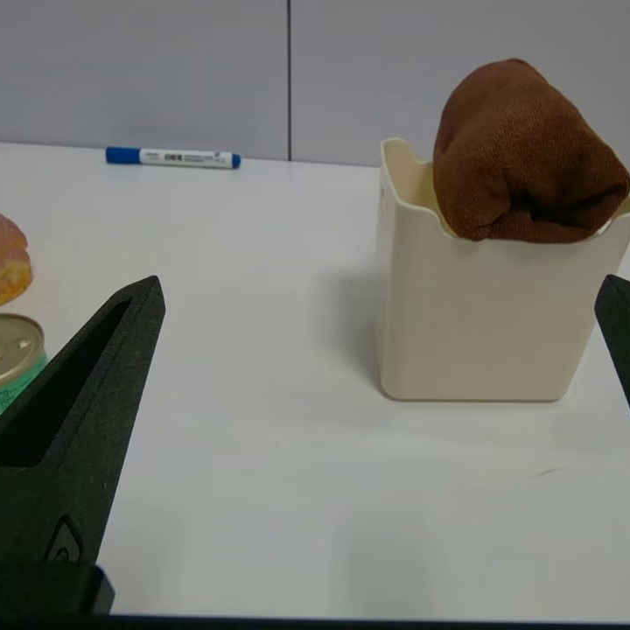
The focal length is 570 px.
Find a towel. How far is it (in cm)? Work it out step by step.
Pixel: (532, 180)
Edges: (449, 224), (579, 113)
Span in the image = √((579 − 449)² + (224 − 113)²) = 171 px
Physical span ≈ 7.1 cm
Depth = focal length × physical span ÷ span in the image = 570 × 7.1 ÷ 171 = 23.7 cm
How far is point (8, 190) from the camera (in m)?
0.547
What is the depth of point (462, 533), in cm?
26.0
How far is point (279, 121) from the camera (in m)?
0.610
